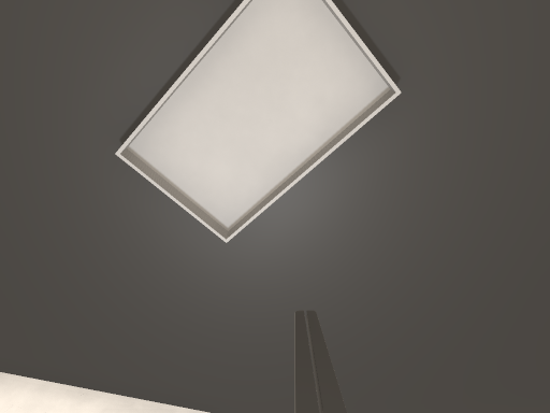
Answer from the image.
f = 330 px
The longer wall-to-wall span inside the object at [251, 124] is 0.226 m.
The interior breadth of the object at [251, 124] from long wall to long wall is 0.139 m.
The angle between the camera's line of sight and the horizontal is 62 degrees.
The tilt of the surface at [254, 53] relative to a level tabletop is 0 degrees.
